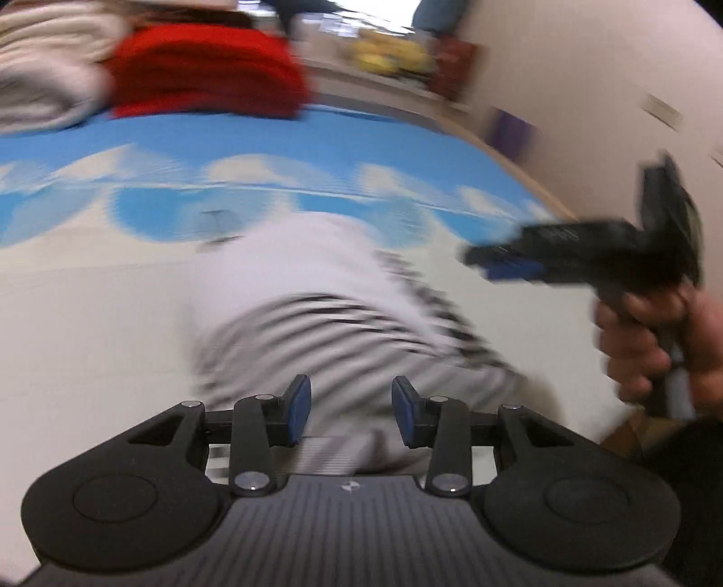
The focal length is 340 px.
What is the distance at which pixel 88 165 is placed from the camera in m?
0.433

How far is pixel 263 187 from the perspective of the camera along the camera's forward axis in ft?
1.763

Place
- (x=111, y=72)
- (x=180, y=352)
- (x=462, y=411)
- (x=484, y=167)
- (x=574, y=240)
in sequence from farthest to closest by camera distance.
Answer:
(x=484, y=167), (x=111, y=72), (x=180, y=352), (x=574, y=240), (x=462, y=411)

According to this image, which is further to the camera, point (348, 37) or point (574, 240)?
point (348, 37)

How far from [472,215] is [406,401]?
0.692 metres

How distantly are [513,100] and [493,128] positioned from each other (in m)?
0.223

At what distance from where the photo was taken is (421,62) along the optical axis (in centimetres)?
132.3

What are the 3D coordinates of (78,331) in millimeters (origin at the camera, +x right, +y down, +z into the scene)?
(-272, 29, 250)

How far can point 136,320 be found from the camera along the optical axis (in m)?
0.282

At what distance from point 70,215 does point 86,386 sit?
294 millimetres

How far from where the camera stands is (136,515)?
42 mm

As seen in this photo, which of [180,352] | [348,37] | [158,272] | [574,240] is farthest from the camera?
[348,37]

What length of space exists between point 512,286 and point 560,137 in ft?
4.023

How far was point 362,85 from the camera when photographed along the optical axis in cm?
128.3

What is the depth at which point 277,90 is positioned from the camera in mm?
758

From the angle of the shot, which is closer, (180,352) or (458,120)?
(180,352)

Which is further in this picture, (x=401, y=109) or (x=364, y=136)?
(x=401, y=109)

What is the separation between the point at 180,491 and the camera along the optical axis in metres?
0.051

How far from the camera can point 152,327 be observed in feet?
0.926

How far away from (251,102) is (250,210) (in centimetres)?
51.2

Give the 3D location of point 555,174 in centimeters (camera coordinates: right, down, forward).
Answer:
(95.7, -60.4, 131.0)

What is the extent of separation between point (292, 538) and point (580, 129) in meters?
1.707

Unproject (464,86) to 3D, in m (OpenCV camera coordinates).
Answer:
(0.560, -1.089, 1.385)
